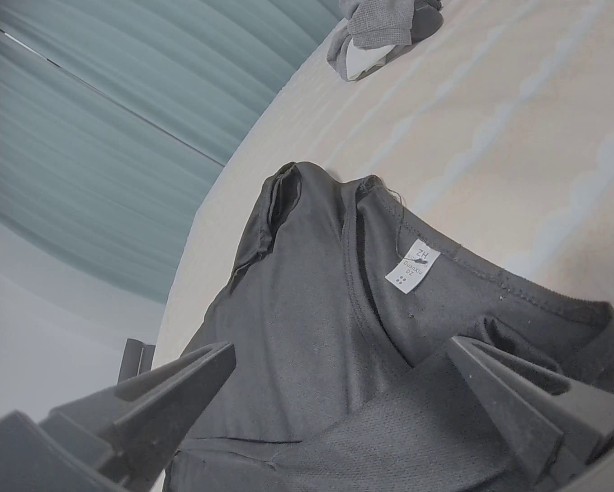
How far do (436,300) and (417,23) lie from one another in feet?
1.112

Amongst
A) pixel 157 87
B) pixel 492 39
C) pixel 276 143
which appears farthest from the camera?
pixel 157 87

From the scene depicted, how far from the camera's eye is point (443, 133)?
0.494ft

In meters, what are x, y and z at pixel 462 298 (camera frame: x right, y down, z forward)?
(0.078, 0.028, 0.103)

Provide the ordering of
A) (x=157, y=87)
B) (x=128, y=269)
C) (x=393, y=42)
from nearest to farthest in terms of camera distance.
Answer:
(x=393, y=42) → (x=157, y=87) → (x=128, y=269)

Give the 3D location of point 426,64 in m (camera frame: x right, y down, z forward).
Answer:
(0.130, -0.203, 0.196)

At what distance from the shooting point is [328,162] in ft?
0.906

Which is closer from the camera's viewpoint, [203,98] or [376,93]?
[376,93]

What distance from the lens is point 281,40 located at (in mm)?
1066

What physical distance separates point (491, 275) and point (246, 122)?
5.091 ft

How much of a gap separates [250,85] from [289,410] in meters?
1.533

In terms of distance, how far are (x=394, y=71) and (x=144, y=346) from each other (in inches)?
98.15

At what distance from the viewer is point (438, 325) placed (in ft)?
0.351

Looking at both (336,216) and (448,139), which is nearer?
(448,139)

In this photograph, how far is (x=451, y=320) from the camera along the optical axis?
10.2cm

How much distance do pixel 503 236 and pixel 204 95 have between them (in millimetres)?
1585

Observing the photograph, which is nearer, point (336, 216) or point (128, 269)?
point (336, 216)

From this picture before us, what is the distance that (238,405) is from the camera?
21.9cm

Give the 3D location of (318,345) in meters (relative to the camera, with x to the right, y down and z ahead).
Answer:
(0.008, 0.073, 0.168)

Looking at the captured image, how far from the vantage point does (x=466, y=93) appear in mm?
142

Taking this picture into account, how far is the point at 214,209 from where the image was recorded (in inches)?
34.69

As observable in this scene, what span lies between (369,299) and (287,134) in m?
0.454

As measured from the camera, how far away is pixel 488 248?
10.2cm
